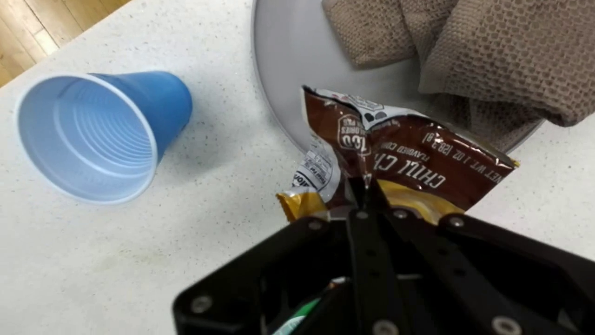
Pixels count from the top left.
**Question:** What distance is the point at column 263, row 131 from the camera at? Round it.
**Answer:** 0.33 m

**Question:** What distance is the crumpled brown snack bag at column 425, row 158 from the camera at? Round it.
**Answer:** 0.16 m

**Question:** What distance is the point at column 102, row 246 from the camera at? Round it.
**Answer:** 0.41 m

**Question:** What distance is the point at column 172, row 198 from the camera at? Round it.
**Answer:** 0.37 m

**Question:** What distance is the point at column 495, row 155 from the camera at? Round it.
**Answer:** 0.16 m

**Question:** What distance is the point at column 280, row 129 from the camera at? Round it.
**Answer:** 0.33 m

